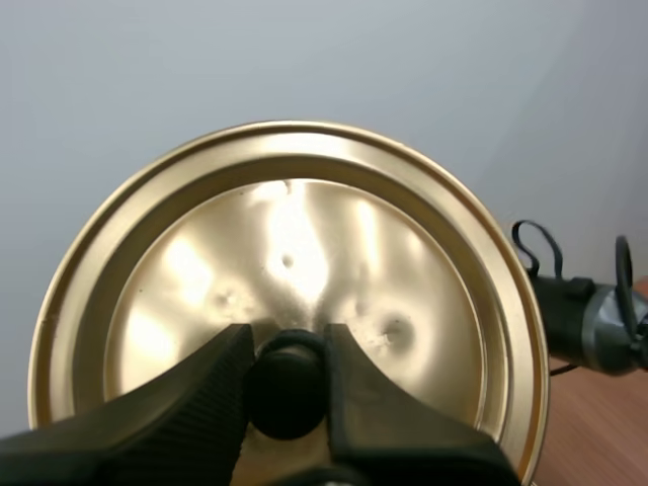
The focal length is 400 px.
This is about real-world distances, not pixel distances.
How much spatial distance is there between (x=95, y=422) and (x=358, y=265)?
10.1 cm

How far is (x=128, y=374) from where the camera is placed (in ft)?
0.473

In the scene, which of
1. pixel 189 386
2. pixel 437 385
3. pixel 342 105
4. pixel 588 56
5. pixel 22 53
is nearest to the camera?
pixel 189 386

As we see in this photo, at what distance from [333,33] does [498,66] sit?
0.703 feet

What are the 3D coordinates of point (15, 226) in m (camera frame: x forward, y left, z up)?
(0.365, 0.296, 0.015)

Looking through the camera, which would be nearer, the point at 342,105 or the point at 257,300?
the point at 257,300

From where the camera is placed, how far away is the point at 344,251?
0.150 metres

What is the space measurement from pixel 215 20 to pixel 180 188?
0.934ft

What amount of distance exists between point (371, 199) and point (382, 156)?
0.056ft

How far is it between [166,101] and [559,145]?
1.670 ft

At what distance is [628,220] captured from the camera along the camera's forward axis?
0.654 meters

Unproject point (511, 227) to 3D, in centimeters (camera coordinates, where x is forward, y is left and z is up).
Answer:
(57.7, -26.5, 2.2)

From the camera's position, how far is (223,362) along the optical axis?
0.097 meters

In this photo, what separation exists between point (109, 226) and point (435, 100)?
411mm

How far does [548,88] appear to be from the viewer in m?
0.508

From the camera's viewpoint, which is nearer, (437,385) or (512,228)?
(437,385)

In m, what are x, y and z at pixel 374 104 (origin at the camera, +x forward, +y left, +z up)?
(0.437, -0.048, 0.153)

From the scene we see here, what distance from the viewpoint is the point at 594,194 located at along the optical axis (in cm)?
60.8

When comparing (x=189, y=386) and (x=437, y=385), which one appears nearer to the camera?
(x=189, y=386)

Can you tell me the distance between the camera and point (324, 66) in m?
0.405

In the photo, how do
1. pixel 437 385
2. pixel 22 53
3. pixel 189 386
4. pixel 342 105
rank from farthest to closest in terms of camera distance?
1. pixel 342 105
2. pixel 22 53
3. pixel 437 385
4. pixel 189 386

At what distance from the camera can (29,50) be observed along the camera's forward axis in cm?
32.2

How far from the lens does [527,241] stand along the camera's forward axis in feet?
1.966
